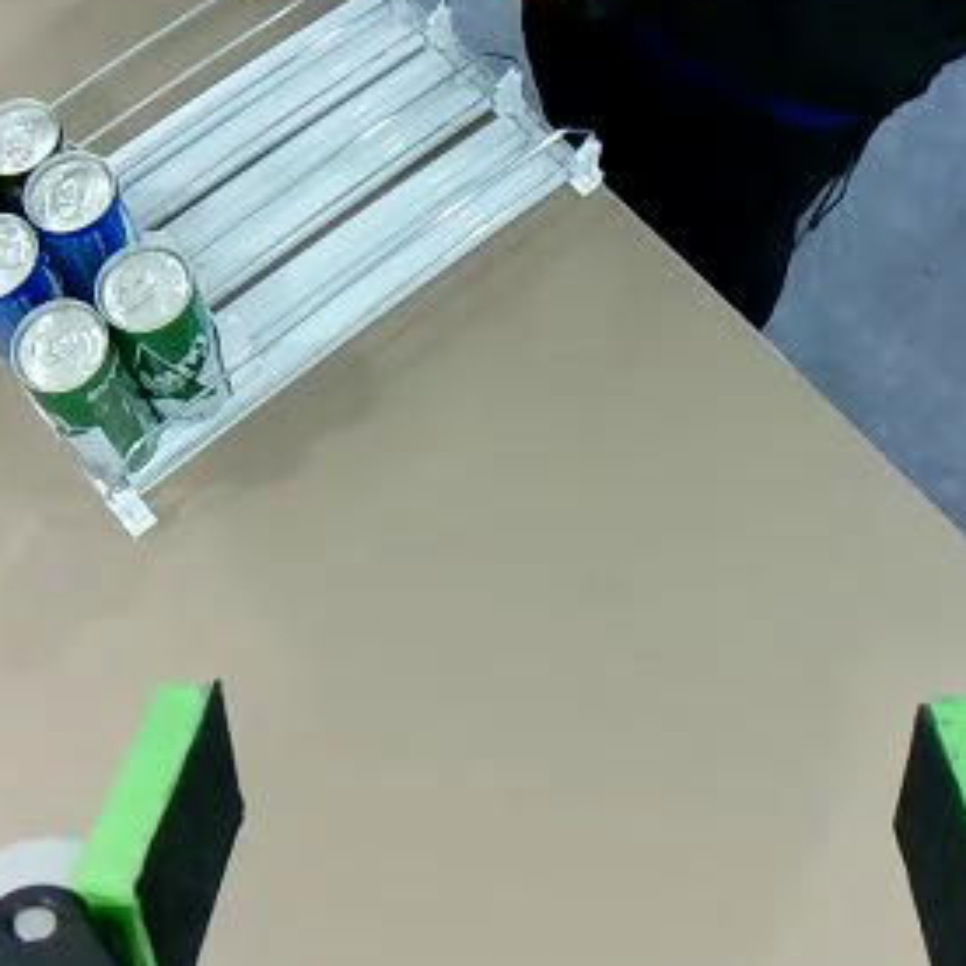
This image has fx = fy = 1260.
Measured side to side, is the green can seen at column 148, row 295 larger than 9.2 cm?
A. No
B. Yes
A
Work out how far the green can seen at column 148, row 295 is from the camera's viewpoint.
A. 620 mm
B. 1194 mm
A
